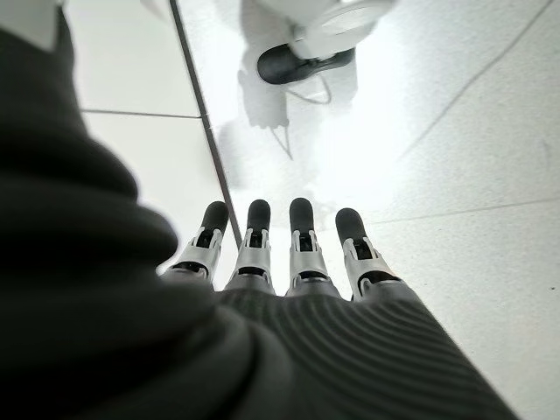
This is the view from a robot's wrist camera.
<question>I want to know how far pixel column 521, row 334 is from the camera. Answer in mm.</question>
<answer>593</answer>
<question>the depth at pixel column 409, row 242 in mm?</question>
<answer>609</answer>
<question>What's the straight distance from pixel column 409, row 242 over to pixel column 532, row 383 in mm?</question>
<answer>385</answer>
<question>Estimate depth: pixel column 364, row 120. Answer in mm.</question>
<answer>565</answer>
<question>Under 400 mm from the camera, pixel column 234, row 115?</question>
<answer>no</answer>
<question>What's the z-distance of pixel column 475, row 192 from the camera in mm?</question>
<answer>563</answer>
